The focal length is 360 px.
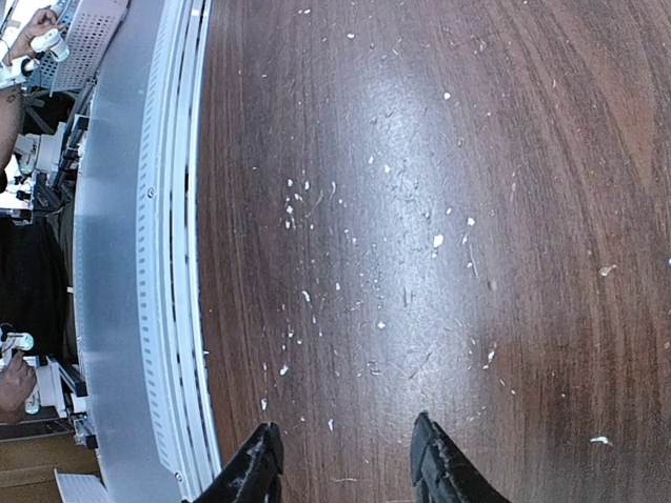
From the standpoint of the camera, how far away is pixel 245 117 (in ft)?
0.734

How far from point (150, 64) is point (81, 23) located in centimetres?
37.3

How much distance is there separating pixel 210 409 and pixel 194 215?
0.150m

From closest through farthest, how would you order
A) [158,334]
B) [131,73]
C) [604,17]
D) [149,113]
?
[604,17]
[158,334]
[149,113]
[131,73]

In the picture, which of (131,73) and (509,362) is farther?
(131,73)

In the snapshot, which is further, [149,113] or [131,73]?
[131,73]

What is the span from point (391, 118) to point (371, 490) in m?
0.181

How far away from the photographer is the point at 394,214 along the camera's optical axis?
15.1cm

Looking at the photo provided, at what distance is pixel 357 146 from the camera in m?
0.164

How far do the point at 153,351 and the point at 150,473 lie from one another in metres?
0.186

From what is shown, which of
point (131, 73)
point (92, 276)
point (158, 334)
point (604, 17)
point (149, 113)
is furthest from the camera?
point (92, 276)

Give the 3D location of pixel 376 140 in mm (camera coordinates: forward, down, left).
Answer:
(157, -51, -19)

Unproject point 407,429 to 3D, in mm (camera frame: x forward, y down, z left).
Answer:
(142, 79, -31)

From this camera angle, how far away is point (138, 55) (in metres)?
0.410

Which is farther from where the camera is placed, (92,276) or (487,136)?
(92,276)

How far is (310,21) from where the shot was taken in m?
0.190

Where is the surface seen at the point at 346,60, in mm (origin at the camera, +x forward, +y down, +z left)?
(171, -101, -5)

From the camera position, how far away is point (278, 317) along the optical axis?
0.638 ft

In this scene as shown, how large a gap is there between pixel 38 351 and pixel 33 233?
32.4 centimetres

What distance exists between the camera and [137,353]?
33.2 centimetres

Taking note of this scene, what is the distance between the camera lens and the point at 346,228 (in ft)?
0.548

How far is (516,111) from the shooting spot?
11.7cm

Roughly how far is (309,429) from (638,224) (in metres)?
0.181
